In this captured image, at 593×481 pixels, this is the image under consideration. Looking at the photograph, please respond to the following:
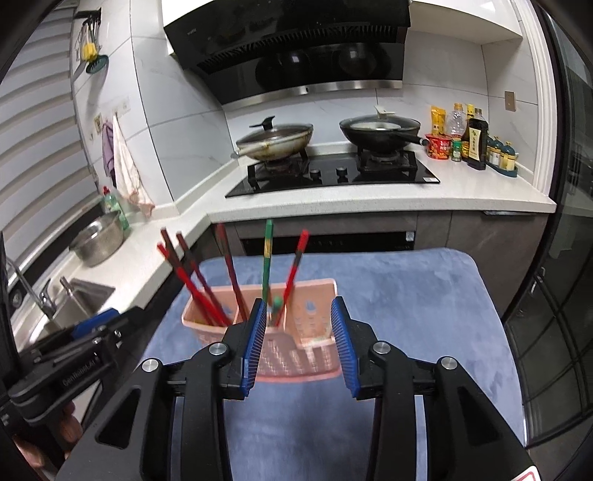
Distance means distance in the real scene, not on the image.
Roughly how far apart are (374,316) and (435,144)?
87.2 centimetres

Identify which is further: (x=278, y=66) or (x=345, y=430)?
(x=278, y=66)

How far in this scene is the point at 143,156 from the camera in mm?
645

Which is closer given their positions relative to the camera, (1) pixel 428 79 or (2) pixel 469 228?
(2) pixel 469 228

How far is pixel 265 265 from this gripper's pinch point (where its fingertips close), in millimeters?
134

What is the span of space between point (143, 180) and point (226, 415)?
829 mm

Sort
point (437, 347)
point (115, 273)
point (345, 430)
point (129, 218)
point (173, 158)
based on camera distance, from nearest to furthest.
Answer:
point (345, 430) < point (437, 347) < point (115, 273) < point (173, 158) < point (129, 218)

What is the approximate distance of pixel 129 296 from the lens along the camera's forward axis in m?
0.432

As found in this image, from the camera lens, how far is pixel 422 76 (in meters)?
0.757

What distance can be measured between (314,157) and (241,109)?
1.560ft

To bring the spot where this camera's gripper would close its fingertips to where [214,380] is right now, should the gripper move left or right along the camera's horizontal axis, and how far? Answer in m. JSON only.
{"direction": "left", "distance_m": 0.029}

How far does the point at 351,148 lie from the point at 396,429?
117.2cm

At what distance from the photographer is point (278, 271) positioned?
1.688 ft

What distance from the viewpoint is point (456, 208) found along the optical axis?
56.4 centimetres

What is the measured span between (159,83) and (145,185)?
41.2cm

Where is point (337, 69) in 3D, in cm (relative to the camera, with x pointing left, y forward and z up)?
(-17.2, 76.1, 77.9)

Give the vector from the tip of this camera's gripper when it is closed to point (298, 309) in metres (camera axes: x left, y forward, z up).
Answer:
(0.001, 0.162, -0.042)

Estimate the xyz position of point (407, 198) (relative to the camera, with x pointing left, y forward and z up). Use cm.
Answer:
(-30.8, 58.8, 14.2)

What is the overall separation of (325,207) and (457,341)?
491 mm

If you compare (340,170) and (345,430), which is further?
(340,170)

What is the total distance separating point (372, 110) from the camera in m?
0.934

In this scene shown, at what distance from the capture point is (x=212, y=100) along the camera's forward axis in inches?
36.54

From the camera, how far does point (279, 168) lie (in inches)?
35.52

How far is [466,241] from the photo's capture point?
0.633m

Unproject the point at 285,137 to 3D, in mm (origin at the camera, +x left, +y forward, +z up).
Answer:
(45, 757, 402)

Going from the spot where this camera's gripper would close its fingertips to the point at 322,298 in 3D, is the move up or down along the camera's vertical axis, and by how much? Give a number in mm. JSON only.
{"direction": "down", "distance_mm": 24}

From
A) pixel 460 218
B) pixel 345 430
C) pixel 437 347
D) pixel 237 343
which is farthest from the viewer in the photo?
pixel 460 218
